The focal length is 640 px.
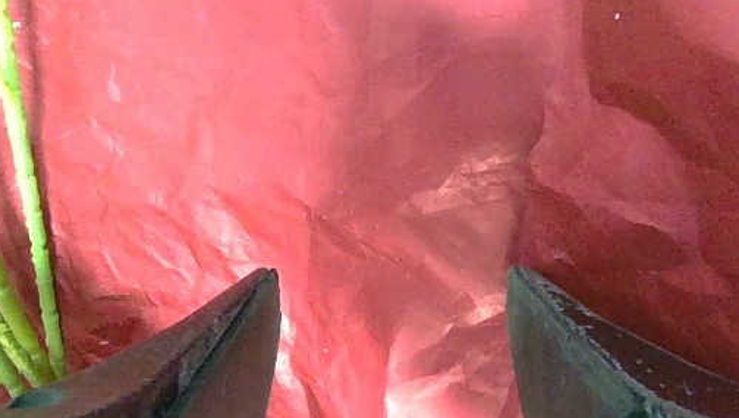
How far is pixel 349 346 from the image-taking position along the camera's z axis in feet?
0.592

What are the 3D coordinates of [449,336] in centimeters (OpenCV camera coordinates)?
(2.1, 3.3, 16.3)

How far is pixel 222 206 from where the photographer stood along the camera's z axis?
179 mm

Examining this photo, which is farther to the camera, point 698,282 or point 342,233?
point 342,233

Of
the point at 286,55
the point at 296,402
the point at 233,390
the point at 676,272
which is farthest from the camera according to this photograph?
the point at 296,402

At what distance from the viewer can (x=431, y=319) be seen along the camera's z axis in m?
0.164

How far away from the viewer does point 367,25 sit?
0.464ft

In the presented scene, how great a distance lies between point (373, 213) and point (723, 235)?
7.9 centimetres

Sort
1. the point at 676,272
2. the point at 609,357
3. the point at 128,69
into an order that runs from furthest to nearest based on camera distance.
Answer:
the point at 128,69 → the point at 676,272 → the point at 609,357

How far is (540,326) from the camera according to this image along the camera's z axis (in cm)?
11.4

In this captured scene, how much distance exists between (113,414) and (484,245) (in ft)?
0.322

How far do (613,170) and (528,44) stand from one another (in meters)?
0.031

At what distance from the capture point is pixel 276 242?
0.579 feet

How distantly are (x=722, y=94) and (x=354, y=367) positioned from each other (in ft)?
0.389

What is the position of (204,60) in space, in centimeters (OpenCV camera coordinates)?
(-4.2, -3.8, 16.3)

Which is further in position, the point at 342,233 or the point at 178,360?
the point at 342,233

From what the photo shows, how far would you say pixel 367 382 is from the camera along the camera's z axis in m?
0.183

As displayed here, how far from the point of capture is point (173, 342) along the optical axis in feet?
0.325

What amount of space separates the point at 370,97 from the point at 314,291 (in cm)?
6.0

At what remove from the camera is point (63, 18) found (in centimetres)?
17.5

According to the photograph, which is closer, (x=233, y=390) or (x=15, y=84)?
(x=233, y=390)

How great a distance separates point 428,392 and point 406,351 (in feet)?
0.044

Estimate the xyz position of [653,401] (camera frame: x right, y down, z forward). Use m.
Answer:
(0.031, 0.021, 0.068)
